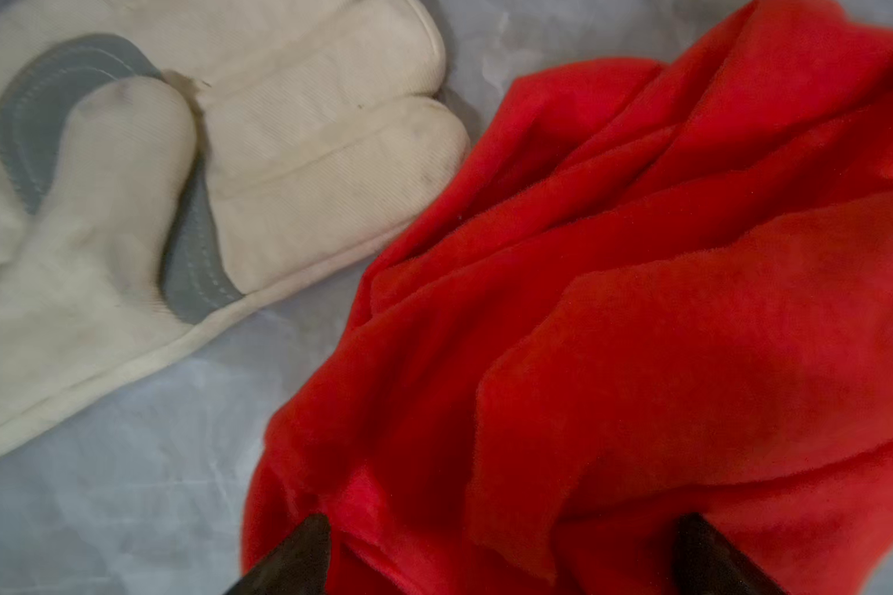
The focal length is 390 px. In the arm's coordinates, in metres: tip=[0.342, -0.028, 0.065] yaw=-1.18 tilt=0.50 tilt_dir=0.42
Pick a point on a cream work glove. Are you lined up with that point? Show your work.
Cream work glove: at (115, 251)
Spot straight below the gripper: (500, 464)
Gap right in the image ≈ -0.128 m
Gap up in the image ≈ 0.072 m
Image right, in the arm's axes = (cos(yaw), sin(yaw)) = (cos(-1.18), sin(-1.18)) = (0.381, -0.925)
Image up, in the arm's axes = (-sin(yaw), cos(yaw)) = (0.925, 0.381)
Move = gap right × image right + gap up × image up = -0.128 × (0.381, -0.925) + 0.072 × (0.925, 0.381) = (0.018, 0.146) m
New position = tip + move = (0.342, -0.028) + (0.018, 0.146) = (0.360, 0.118) m
Length of the move = √(0.018² + 0.146²) = 0.147 m
Lined up (within 0.02 m)? 0.147 ≥ 0.02, so no
